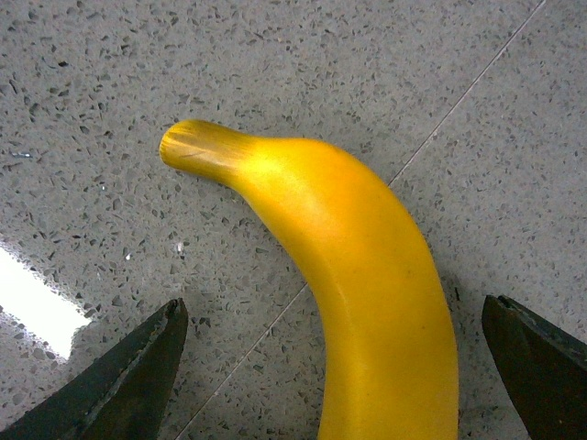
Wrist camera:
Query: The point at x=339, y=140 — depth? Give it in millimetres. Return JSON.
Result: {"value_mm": 139}
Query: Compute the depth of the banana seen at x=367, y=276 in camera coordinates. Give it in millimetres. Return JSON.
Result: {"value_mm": 99}
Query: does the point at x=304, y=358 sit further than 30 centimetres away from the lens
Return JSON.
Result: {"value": false}
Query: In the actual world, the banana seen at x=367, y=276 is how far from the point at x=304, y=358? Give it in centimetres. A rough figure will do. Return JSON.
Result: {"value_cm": 4}
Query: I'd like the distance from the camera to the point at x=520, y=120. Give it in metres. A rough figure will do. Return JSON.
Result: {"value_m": 0.17}
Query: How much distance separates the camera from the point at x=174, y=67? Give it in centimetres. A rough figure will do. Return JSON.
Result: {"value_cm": 13}
